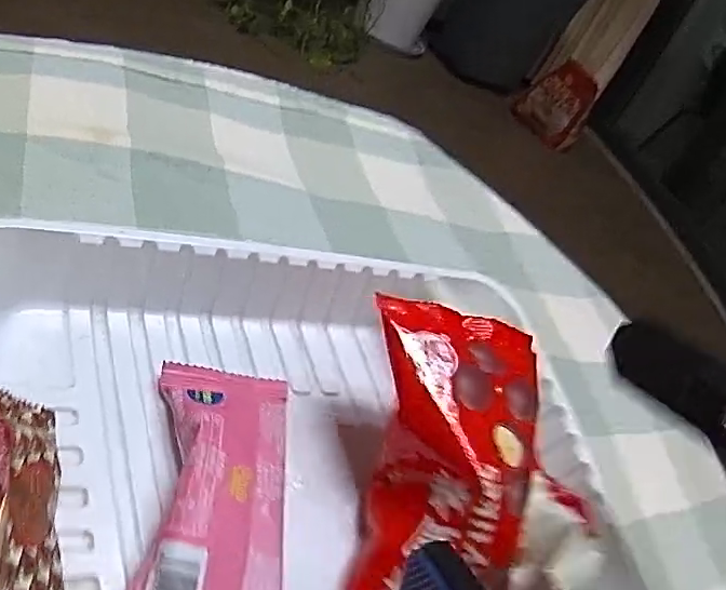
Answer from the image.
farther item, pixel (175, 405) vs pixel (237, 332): pixel (237, 332)
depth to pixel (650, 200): 271.0 cm
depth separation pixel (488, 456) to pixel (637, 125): 263.2 cm
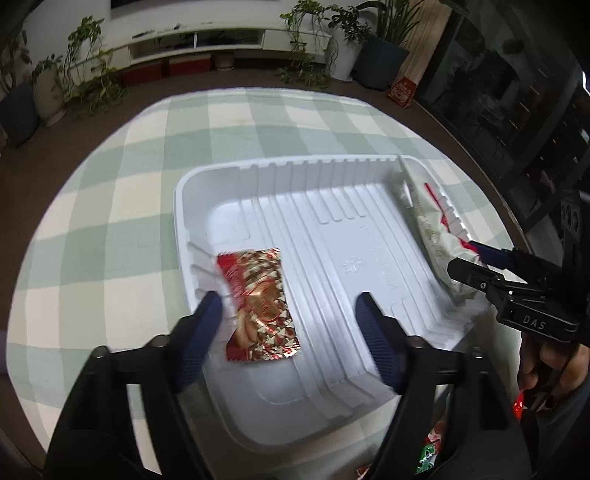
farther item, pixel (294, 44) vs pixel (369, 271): pixel (294, 44)
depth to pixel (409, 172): 22.3 cm
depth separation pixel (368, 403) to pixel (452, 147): 157.0 cm
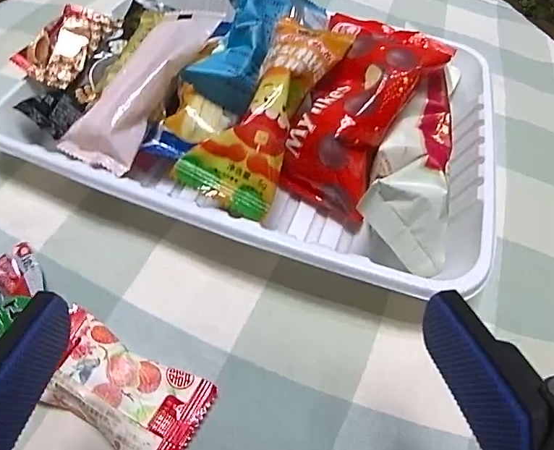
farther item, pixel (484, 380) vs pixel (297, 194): pixel (297, 194)
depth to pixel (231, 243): 21.5 cm
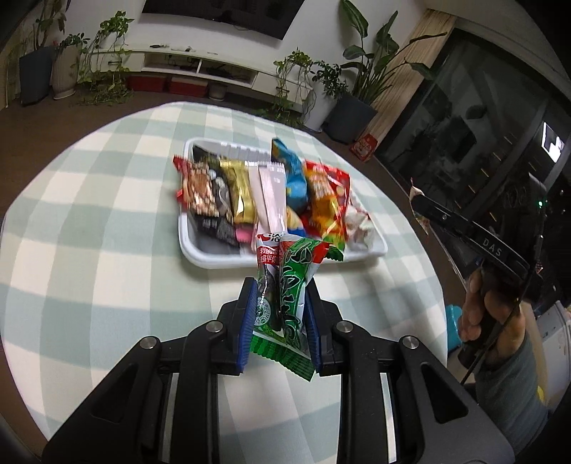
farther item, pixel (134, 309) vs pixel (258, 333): pixel (134, 309)
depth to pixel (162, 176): 26.8 cm
